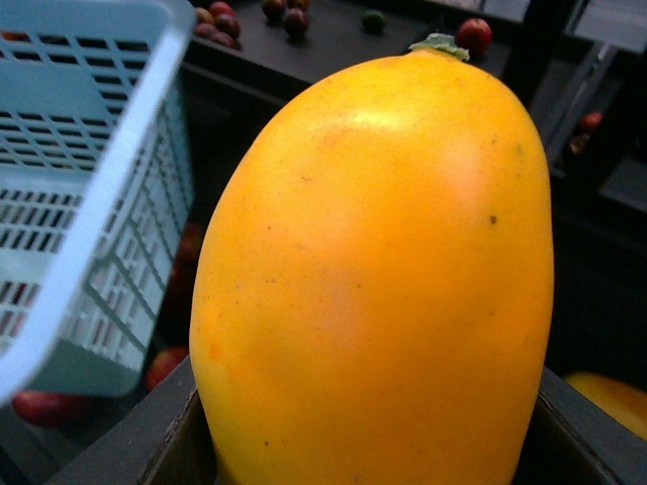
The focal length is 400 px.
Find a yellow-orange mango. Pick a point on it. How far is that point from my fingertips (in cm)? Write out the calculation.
Where the fingertips would meet: at (355, 337), depth ≈ 10.0 cm
Yellow-orange mango: at (374, 273), depth ≈ 5.9 cm
Ahead = object depth - fingertip depth = 5.9 - 10.0 = -4.1 cm
Right of the fingertips ≈ 0.0 cm
Down from the fingertips ≈ -1.9 cm
Distance = sqrt(ahead^2 + right^2 + down^2) = sqrt((-4.1)^2 + 0.0^2 + (-1.9)^2) = 4.5 cm
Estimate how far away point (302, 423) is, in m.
0.060
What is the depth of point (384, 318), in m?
0.059
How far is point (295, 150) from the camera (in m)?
0.066
